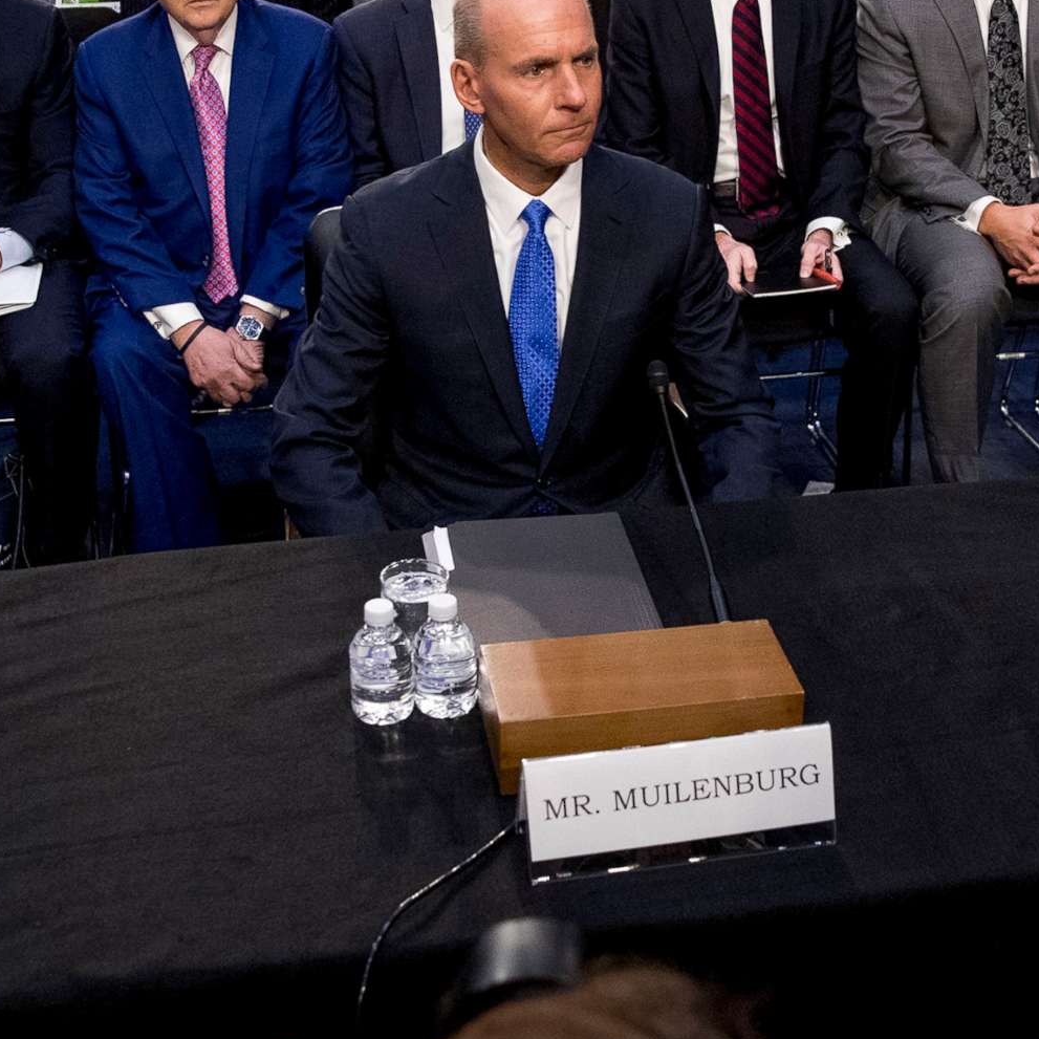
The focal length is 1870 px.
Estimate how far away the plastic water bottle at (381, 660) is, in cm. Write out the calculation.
Edges: (376, 597), (385, 725)
Physical size parallel to the image plane ≈ 13.4 cm
Size in the image = √((385 - 376)² + (725 - 597)²) = 128 px
Depth = focal length × physical size / size in the image = 1870 × 13.4 / 128 = 195.8 cm
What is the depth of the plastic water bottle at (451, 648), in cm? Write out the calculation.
Edges: (447, 593), (446, 719)
Physical size parallel to the image plane ≈ 13.1 cm
Size in the image = √((447 - 446)² + (719 - 593)²) = 126 px
Depth = focal length × physical size / size in the image = 1870 × 13.1 / 126 = 194.4 cm
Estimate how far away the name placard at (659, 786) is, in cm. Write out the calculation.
Edges: (524, 810), (834, 769)
Physical size parallel to the image plane ≈ 28.8 cm
Size in the image = √((834 - 524)² + (810 - 769)²) = 313 px
Depth = focal length × physical size / size in the image = 1870 × 28.8 / 313 = 172.1 cm
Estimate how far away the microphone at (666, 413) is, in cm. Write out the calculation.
Edges: (654, 359), (729, 622)
Physical size parallel to the image plane ≈ 33.1 cm
Size in the image = √((729 - 654)² + (622 - 359)²) = 273 px
Depth = focal length × physical size / size in the image = 1870 × 33.1 / 273 = 226.7 cm
